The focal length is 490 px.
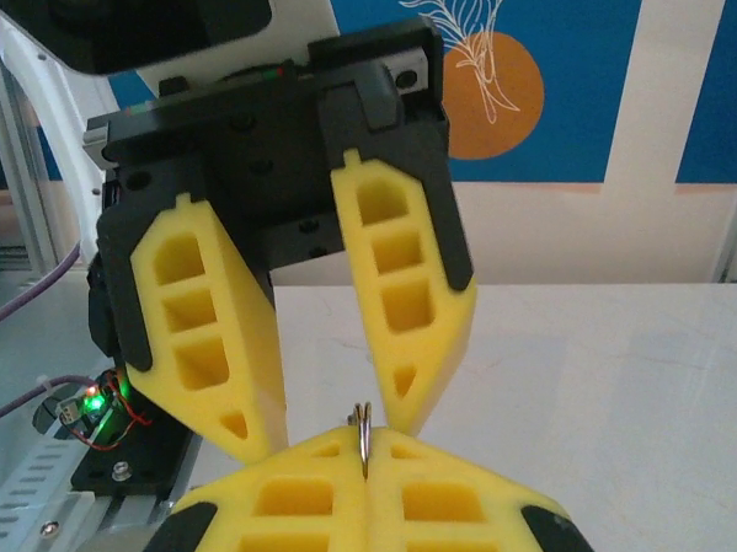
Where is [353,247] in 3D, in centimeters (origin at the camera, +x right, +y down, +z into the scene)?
(-0.3, -0.6, 10.5)

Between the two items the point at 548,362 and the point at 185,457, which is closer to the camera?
the point at 185,457

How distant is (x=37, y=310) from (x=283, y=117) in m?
0.585

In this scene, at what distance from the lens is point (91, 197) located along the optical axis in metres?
0.335

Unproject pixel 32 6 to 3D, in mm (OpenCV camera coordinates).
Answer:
(-58, -47, 82)

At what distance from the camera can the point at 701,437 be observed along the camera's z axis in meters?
0.398

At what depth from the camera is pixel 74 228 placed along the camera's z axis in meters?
0.658

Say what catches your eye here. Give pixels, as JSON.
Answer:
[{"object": "keyring", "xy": [363, 435]}]

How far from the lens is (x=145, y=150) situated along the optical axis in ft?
0.390

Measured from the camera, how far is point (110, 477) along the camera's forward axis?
0.330 metres

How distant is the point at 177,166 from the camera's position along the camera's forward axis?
116 mm

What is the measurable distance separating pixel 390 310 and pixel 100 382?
0.366 metres

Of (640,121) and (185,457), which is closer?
(185,457)

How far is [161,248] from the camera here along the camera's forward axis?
10.7 centimetres

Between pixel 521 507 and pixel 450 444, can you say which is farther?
pixel 450 444

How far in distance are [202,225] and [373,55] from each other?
0.063 m

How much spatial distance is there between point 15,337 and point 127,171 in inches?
20.12

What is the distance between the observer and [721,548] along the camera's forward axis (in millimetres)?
305
